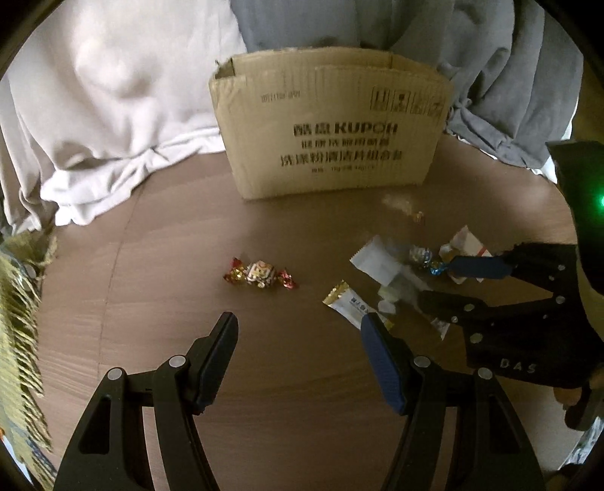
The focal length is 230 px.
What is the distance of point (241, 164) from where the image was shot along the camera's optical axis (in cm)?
21.5

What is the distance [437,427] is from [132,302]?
270 mm

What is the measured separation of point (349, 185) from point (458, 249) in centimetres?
14.2

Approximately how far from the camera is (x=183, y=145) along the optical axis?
33.8 centimetres

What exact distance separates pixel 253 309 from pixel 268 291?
0.02 metres

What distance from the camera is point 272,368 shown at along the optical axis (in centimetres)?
16.6

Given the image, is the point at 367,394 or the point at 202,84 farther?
the point at 202,84

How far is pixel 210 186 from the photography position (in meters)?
0.29

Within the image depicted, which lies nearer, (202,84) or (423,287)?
(423,287)

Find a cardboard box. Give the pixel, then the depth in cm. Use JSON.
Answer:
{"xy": [328, 125], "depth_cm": 18.6}

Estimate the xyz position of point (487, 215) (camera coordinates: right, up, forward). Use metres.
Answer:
(0.258, 0.056, 0.239)

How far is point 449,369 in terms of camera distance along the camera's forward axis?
150 millimetres

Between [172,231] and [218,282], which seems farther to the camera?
[172,231]

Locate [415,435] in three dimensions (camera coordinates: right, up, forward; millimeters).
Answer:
(30, -46, 41)

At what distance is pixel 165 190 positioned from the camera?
0.971ft

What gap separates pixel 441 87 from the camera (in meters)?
0.14

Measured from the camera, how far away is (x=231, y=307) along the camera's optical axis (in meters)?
0.20

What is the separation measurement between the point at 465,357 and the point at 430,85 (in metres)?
0.25
